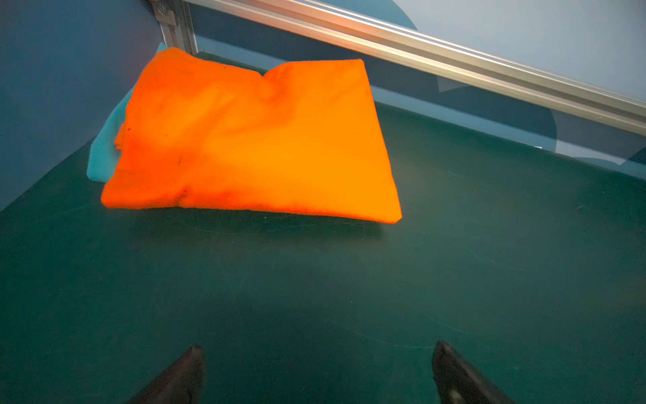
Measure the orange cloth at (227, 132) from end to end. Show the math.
Actual size: about 21.9 cm
Edges: (121, 126), (383, 141)
Apparent size = sqrt((383 - 121)^2 + (141 - 126)^2) = 262 px
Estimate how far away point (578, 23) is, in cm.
27.9
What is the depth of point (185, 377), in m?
0.08
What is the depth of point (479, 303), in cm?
18.8
